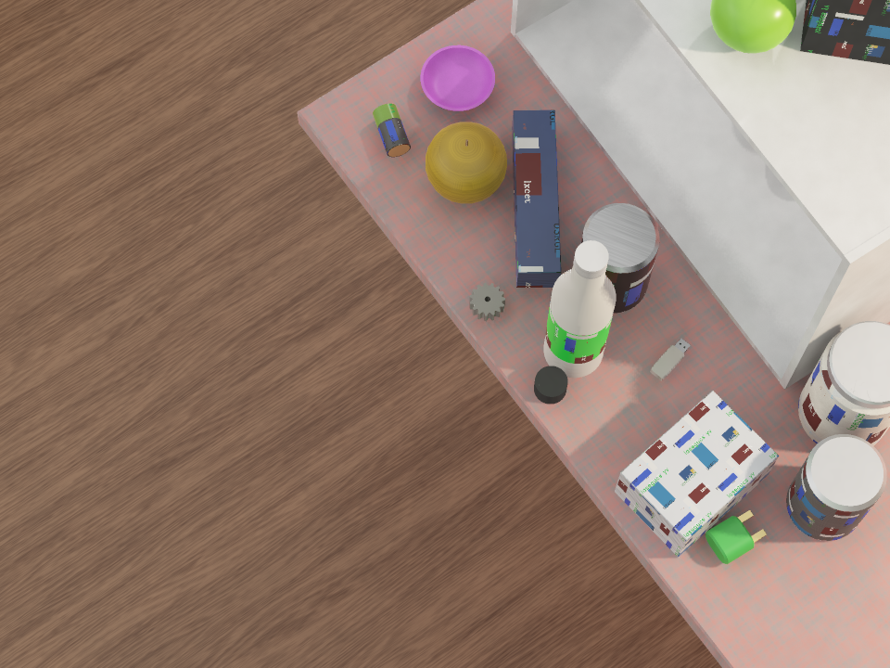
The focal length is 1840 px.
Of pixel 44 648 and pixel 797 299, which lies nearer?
pixel 797 299

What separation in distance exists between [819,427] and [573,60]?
477mm

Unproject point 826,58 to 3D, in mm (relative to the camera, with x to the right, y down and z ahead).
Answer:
(333, -240, 1607)

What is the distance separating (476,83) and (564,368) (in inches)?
13.30

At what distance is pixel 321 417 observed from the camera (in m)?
2.68

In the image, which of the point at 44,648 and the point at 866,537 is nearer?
the point at 866,537

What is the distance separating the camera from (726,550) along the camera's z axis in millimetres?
1738

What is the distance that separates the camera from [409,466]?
8.698ft

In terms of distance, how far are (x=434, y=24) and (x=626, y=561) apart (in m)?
0.92

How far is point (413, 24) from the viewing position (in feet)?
9.58

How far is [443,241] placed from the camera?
6.171ft

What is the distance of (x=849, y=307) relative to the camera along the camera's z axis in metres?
1.68

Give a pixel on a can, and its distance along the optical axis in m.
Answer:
[625,250], 1.758 m

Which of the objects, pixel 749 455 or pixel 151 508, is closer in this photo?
pixel 749 455

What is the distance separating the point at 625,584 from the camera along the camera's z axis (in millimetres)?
2589

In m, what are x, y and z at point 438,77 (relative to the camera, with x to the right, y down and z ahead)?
(-0.007, -0.271, 1.946)

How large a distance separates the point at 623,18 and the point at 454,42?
183mm

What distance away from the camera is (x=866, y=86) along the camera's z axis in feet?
5.24

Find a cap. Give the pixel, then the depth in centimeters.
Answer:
[551,385], 180.1 centimeters
